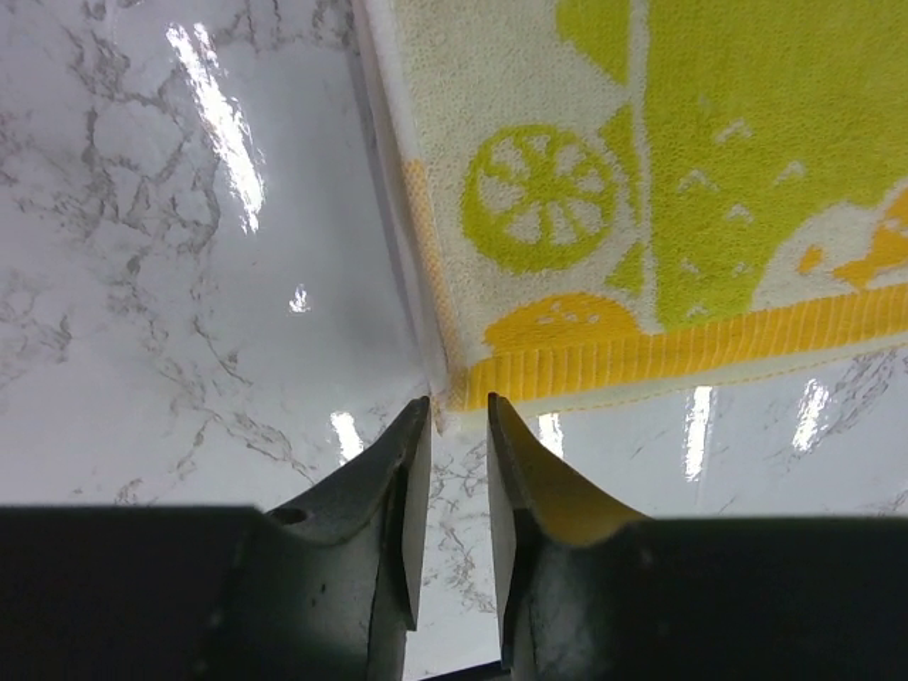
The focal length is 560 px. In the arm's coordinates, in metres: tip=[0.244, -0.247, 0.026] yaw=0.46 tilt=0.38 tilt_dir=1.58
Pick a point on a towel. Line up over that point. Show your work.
Towel: at (657, 187)
Spot straight below the gripper: (447, 381)
Error right in the image: about 0.052 m
Error up in the image: about 0.056 m
Image right, in the arm's axes = (cos(yaw), sin(yaw)) = (cos(0.46), sin(0.46)) = (0.896, 0.444)
Image up, in the arm's axes = (-sin(yaw), cos(yaw)) = (-0.444, 0.896)
Move = error right * image right + error up * image up = 0.052 * (0.896, 0.444) + 0.056 * (-0.444, 0.896) = (0.022, 0.073) m
New position = tip + move = (0.244, -0.247) + (0.022, 0.073) = (0.266, -0.174) m
Distance to move = sqrt(0.022^2 + 0.073^2) = 0.076 m
Lined up already (within 0.02 m)? 0.076 >= 0.02, so no
